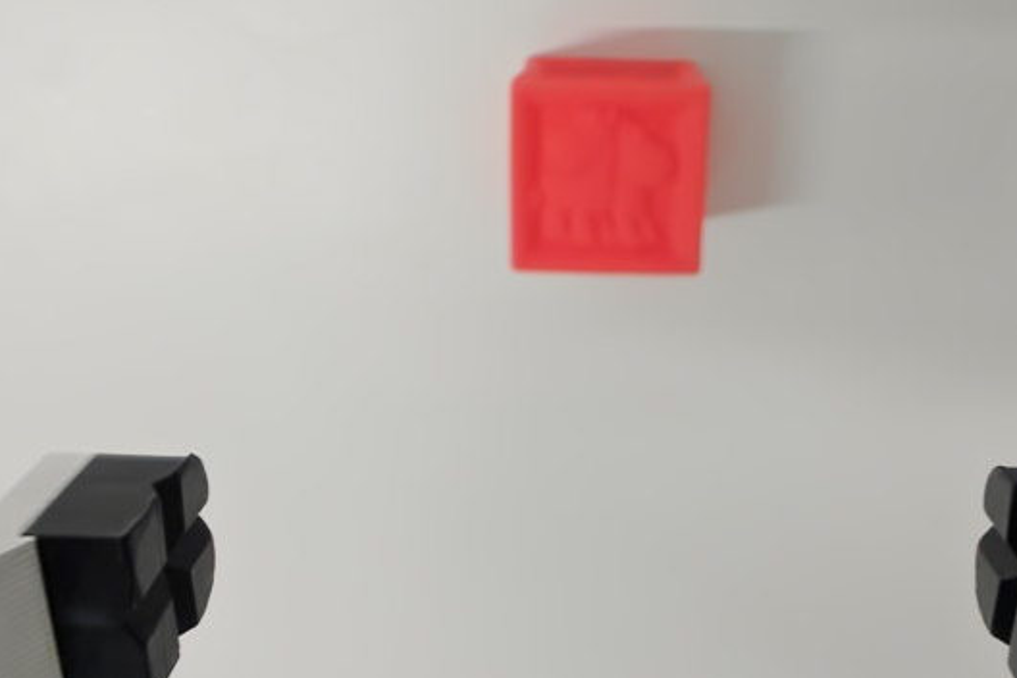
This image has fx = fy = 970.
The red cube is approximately 53 mm in width.
